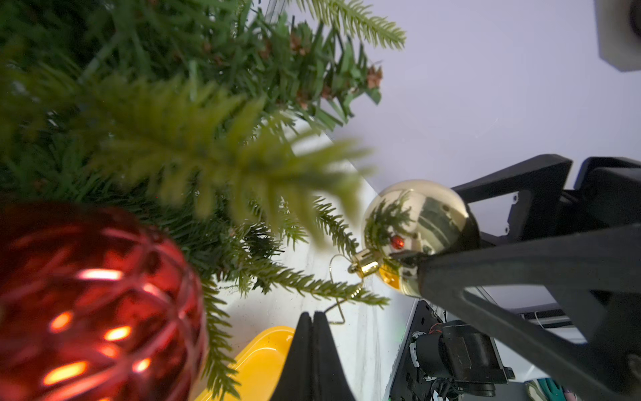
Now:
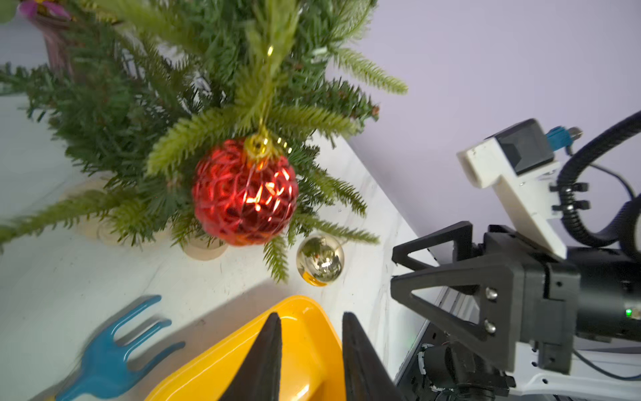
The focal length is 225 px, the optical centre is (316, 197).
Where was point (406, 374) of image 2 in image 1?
[399, 371]
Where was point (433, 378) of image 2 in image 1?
[427, 369]
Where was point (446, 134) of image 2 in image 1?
[422, 101]
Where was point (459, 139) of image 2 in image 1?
[436, 107]
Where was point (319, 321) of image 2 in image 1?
hidden
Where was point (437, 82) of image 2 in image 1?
[411, 40]
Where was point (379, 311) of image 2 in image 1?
[366, 309]
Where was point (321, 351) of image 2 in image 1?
hidden
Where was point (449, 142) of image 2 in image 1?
[426, 110]
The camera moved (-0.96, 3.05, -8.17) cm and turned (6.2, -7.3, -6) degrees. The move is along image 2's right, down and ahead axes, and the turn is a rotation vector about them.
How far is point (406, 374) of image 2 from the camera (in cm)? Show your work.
Match in image 1: (399, 371)
Lens distortion: small, but non-square pixels can throw off triangulation
Depth by eye ≈ 41.4 cm
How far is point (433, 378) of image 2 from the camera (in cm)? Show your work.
Match in image 1: (427, 369)
Lens distortion: small, but non-square pixels can throw off triangulation
Depth by eye ≈ 40.7 cm
